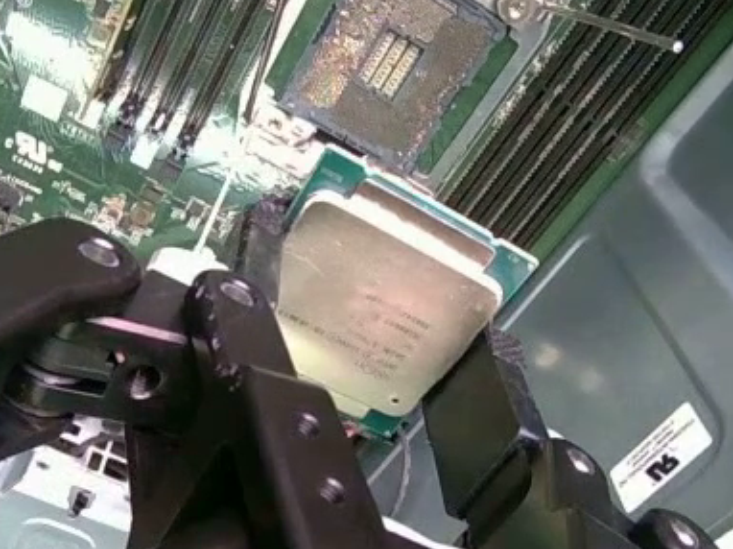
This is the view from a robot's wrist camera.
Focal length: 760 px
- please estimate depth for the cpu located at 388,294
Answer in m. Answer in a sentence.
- Relative to the camera, the cpu located at 388,294 sits at a depth of 0.147 m.
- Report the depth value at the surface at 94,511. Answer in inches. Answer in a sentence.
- The surface at 94,511 lies at roughly 9.5 in from the camera.
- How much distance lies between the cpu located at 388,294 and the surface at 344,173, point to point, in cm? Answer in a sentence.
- The surface at 344,173 lies at a distance from the cpu located at 388,294 of about 2.4 cm.
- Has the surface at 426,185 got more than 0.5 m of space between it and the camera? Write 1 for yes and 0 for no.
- 0
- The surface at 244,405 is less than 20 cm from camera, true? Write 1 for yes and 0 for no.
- 1
